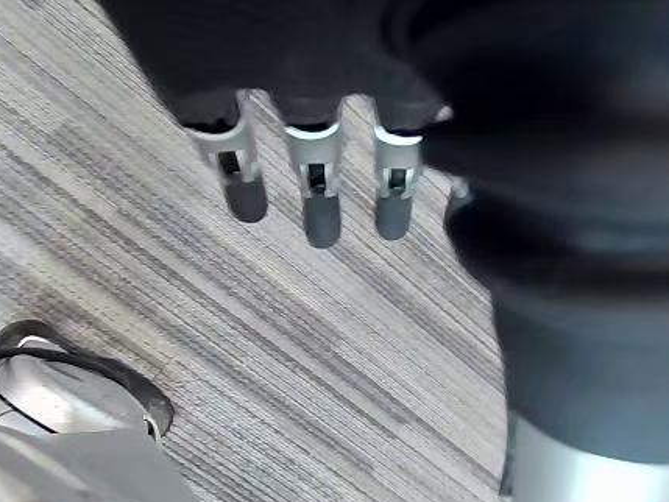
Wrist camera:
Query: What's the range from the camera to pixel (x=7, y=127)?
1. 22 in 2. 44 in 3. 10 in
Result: 1
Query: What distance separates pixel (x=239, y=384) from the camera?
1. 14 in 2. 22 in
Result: 2
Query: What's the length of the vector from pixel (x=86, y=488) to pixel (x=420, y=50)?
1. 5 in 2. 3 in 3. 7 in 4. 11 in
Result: 1
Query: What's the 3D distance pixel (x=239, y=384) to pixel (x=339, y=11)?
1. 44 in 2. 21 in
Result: 2
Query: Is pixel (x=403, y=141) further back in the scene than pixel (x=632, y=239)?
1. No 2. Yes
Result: 2
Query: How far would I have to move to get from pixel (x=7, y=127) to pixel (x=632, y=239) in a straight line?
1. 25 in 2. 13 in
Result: 1
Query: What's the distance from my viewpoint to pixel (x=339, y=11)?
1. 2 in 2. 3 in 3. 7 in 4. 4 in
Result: 2
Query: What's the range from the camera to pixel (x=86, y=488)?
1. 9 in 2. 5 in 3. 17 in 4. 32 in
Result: 2
